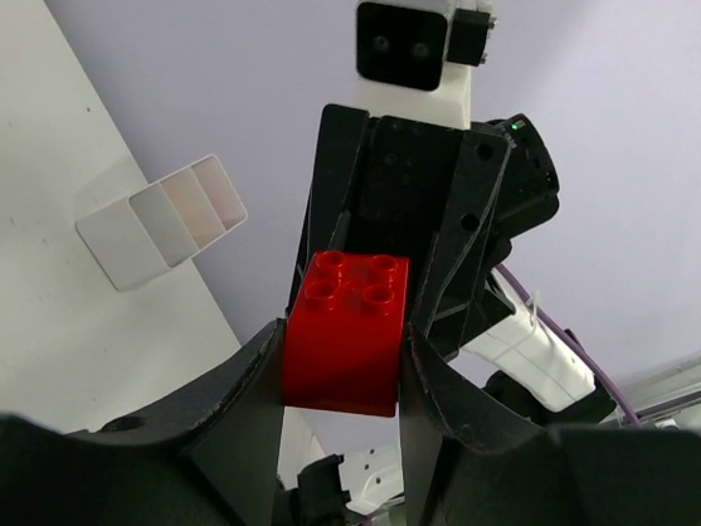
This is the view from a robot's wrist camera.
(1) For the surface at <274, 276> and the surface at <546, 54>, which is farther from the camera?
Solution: Depth comparison of the surface at <274, 276> and the surface at <546, 54>: the farther is the surface at <274, 276>.
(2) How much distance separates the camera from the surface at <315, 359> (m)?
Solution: Seen from the camera, the surface at <315, 359> lies at a depth of 0.130m.
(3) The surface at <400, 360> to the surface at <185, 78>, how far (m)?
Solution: The Euclidean distance from the surface at <400, 360> to the surface at <185, 78> measures 0.717m.
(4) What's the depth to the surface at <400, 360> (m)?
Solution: As far as I can tell, the surface at <400, 360> is 0.122m from the camera.
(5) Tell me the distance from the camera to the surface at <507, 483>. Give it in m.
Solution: The surface at <507, 483> lies at roughly 0.042m from the camera.
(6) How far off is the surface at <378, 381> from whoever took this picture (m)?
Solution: The camera's distance to the surface at <378, 381> comes out to 0.128m.
